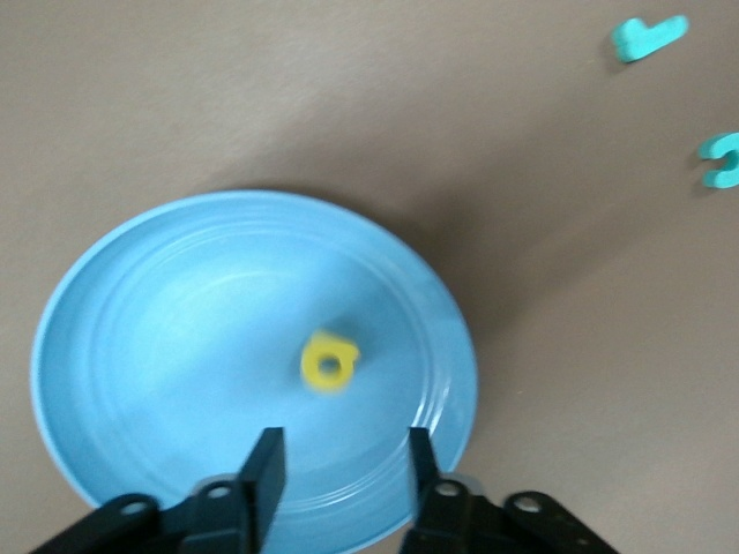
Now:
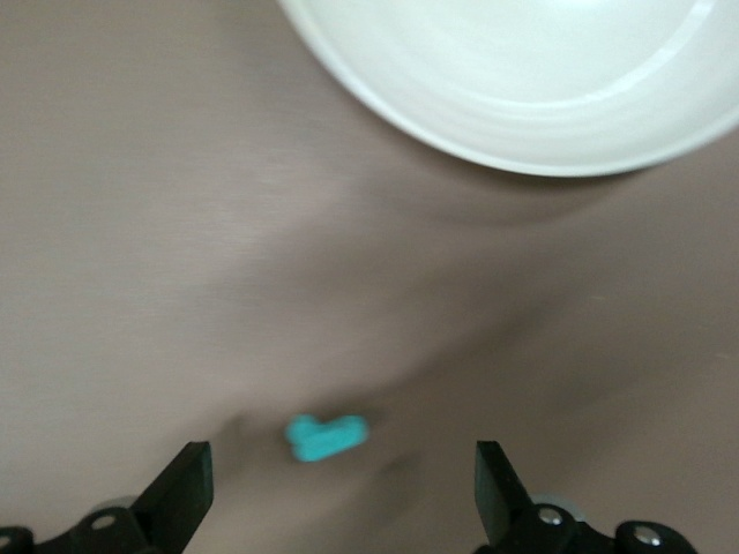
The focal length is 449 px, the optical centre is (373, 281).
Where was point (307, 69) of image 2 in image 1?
out of view
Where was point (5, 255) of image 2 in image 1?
out of view
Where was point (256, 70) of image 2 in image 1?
out of view
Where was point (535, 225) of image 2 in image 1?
out of view
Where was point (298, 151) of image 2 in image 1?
out of view
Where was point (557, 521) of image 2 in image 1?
on the gripper
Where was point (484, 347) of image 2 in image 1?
out of view
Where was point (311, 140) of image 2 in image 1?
out of view
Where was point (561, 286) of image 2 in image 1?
out of view
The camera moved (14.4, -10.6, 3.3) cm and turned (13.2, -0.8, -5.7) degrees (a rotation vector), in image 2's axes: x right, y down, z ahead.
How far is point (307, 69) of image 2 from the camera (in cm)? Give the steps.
In image 1: out of view, so can't triangulate
Depth by eye ~ 16.6 cm
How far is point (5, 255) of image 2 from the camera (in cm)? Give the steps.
In image 1: out of view, so can't triangulate
Depth by eye ~ 16.6 cm
